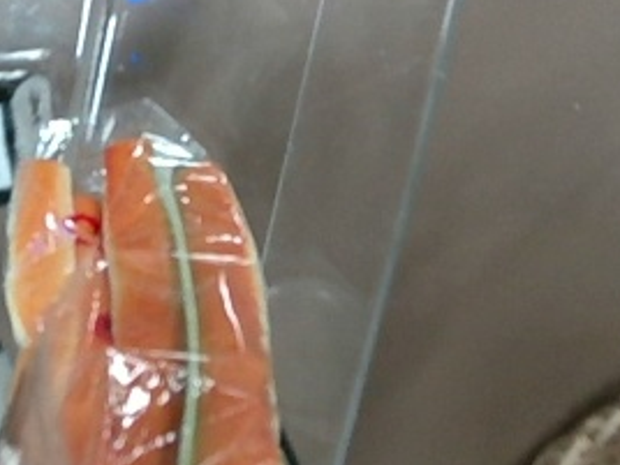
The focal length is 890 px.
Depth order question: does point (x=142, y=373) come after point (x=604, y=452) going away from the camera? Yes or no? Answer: No
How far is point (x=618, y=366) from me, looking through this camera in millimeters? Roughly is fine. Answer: 393
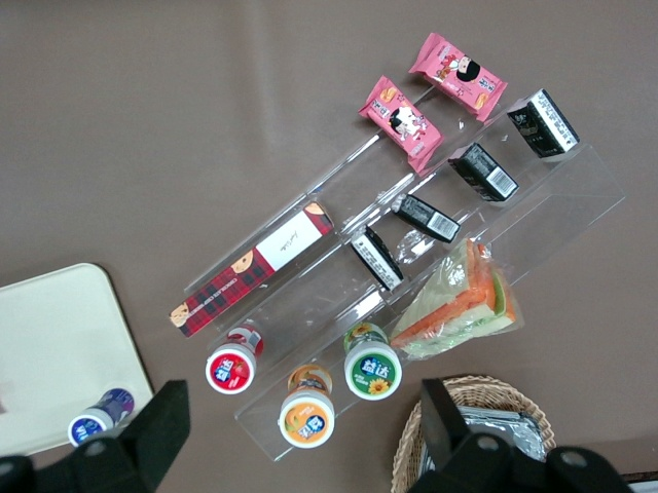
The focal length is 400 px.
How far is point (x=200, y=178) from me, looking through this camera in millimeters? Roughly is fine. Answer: 586
